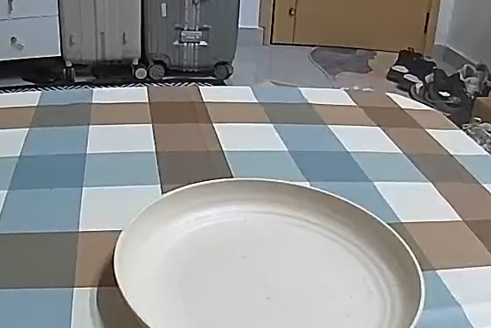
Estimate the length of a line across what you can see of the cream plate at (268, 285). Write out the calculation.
True size ≈ 23.9 cm
Edges: (116, 244), (419, 318)
Size in pixels = √((419 − 116)² + (318 − 244)²) = 312 px
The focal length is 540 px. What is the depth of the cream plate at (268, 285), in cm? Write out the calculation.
Distance from the camera = focal length × true size ÷ size in pixels = 540 × 23.9 ÷ 312 = 41.4 cm
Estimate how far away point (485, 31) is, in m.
2.43
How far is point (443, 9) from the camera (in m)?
2.73
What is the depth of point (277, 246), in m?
0.47
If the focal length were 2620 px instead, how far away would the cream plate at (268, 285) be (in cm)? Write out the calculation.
Distance from the camera = focal length × true size ÷ size in pixels = 2620 × 23.9 ÷ 312 = 200.7 cm
